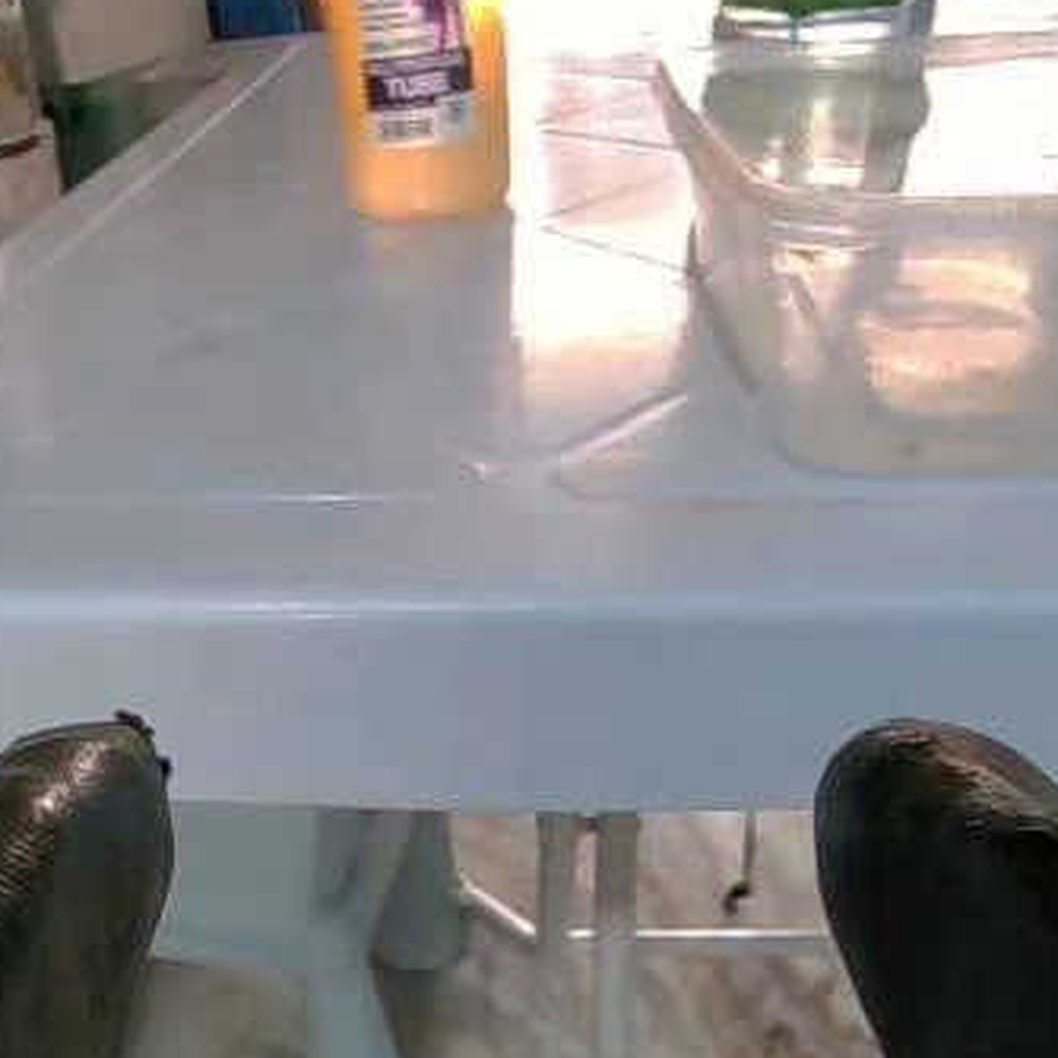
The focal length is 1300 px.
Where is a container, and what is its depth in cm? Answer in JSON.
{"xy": [419, 26], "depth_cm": 37.8}
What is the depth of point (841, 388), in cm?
23.6
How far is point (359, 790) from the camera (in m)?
0.228
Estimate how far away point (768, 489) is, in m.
0.232
